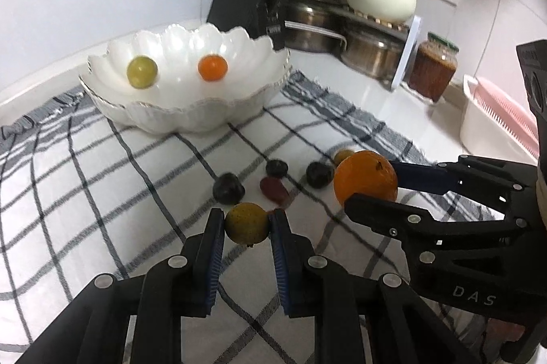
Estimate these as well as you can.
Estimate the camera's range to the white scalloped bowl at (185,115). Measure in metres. 0.22 metres
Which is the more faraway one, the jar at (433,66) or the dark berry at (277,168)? The jar
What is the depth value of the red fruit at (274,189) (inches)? 9 inches
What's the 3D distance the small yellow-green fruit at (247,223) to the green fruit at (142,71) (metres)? 0.30 metres
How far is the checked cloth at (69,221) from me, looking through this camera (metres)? 0.18 metres
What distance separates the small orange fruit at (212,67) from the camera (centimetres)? 35 centimetres
